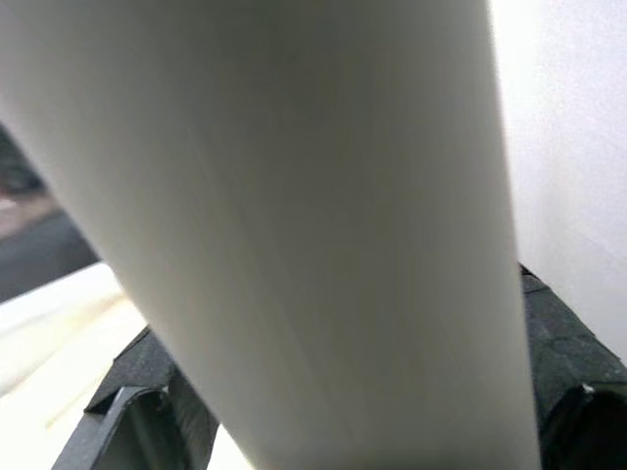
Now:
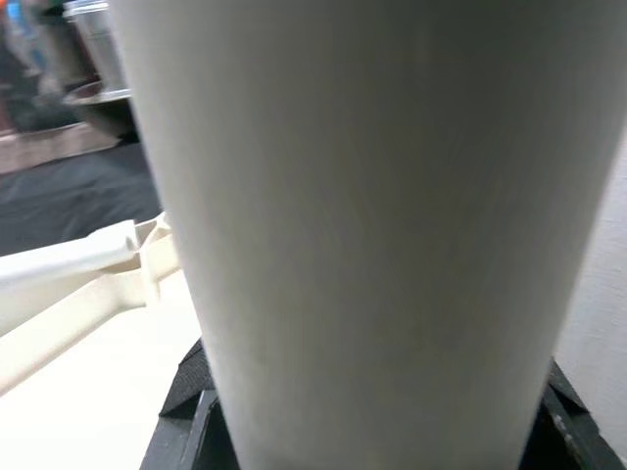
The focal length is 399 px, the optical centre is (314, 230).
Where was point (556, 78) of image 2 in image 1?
out of view
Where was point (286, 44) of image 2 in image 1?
out of view
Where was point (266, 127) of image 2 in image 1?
out of view
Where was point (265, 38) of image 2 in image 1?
out of view
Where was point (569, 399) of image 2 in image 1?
on the gripper
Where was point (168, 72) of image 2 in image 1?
out of view
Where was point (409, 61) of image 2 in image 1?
out of view
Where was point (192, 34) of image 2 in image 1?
out of view
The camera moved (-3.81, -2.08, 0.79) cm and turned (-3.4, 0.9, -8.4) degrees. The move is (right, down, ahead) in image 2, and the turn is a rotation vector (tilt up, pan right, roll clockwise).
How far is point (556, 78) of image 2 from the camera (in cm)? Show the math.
In image 1: out of view, so can't triangulate
Depth by eye ≈ 3.8 cm
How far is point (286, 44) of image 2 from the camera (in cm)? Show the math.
In image 1: out of view, so can't triangulate
Depth by eye ≈ 3.7 cm
